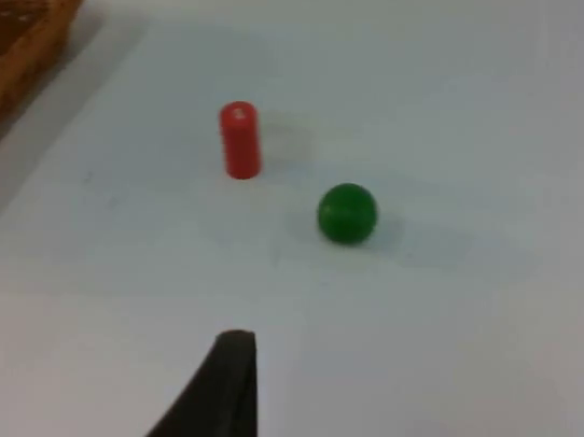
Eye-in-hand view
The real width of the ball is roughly 4.3cm.
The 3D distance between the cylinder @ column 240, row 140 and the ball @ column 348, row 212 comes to 9.9cm.
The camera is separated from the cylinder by 49.0cm.
